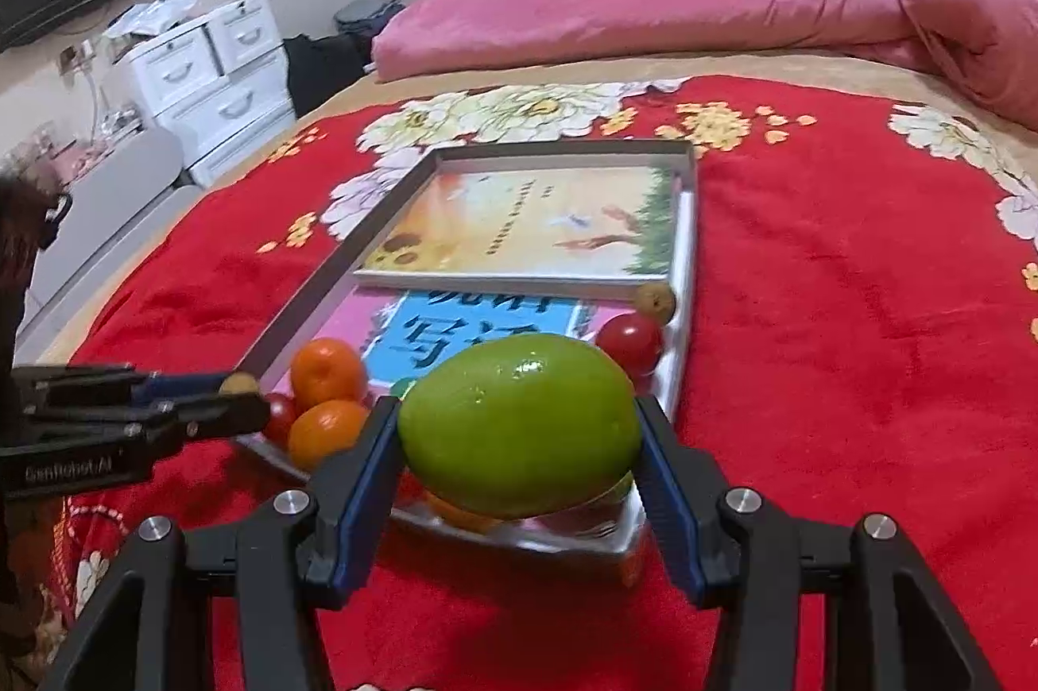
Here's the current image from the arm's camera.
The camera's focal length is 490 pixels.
Hey, how wide's the big green fruit (centimetres)? Return JSON.
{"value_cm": 5.2}
Is the pink quilt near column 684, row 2 or is the big green fruit the farther one from the camera? Return JSON.
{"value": "pink quilt"}
How far would I have to move to get from the big green fruit near column 519, row 425 to the pink quilt in a straight line (centimetres)? Return JSON.
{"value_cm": 70.6}
